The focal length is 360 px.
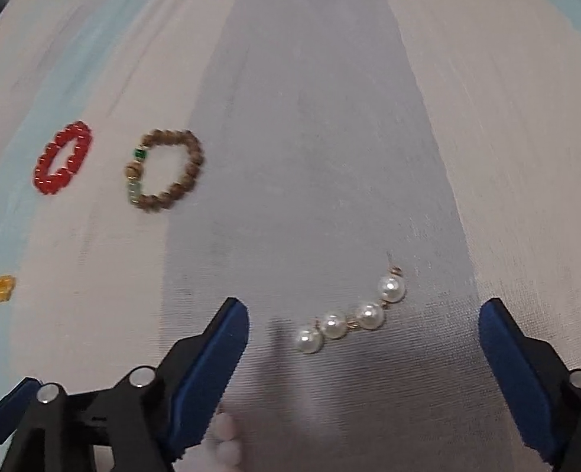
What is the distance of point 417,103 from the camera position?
0.188m

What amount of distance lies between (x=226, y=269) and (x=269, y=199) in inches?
1.63

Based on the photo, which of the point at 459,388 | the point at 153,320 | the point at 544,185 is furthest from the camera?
the point at 153,320

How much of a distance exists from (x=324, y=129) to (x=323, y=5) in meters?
0.152

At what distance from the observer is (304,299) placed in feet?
0.522

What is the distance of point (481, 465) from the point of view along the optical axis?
0.359ft

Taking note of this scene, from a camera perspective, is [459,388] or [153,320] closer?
[459,388]

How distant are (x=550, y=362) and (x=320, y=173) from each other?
0.141 m

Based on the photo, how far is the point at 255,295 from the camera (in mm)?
166

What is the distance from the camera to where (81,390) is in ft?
0.566

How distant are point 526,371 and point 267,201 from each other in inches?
5.65

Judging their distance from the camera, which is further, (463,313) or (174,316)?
(174,316)

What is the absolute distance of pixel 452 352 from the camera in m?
0.132

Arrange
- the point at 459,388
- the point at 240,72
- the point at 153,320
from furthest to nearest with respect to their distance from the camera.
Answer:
the point at 240,72, the point at 153,320, the point at 459,388

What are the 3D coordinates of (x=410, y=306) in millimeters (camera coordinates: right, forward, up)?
(49, 145, -30)

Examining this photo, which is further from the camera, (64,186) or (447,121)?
(64,186)

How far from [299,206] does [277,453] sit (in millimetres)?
116

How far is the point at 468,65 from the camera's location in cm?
19.2

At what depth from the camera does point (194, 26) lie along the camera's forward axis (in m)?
0.308

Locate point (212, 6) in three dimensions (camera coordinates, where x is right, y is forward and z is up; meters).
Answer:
(-0.094, 0.322, 0.235)

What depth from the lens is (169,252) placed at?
0.190m

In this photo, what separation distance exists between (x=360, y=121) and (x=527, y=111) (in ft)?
0.321

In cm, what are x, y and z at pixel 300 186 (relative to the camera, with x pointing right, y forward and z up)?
(0.5, 18.4, 2.5)
